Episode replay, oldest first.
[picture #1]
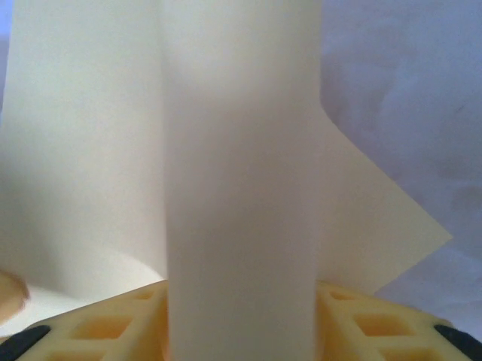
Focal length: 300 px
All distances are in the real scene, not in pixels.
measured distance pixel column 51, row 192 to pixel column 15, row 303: 58 mm
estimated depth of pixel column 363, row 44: 71 mm
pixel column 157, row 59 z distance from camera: 84 mm
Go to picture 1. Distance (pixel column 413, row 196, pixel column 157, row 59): 81 mm
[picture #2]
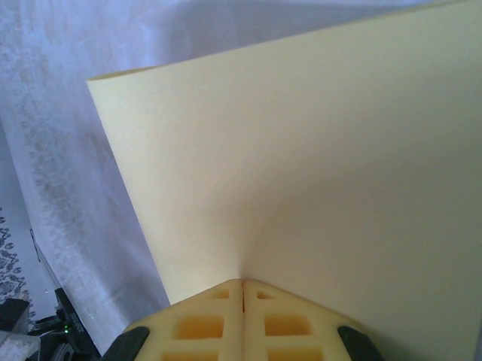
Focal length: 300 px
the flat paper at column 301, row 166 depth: 64 mm
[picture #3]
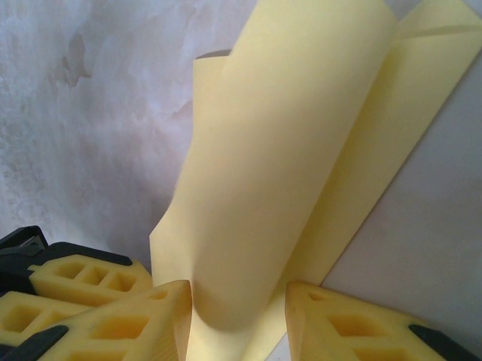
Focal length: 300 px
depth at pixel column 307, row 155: 70 mm
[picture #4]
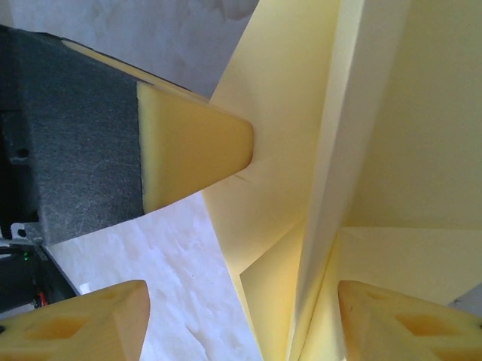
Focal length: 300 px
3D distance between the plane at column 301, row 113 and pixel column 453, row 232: 66 mm
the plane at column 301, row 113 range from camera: 117 mm
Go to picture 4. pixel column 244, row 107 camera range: 136 mm
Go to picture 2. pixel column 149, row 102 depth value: 97 mm
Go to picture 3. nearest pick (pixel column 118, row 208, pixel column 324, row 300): pixel column 324, row 300
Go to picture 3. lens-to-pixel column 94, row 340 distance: 59 mm
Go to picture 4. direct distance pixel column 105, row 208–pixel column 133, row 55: 148 mm
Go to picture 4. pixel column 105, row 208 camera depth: 80 mm
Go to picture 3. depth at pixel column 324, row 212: 78 mm
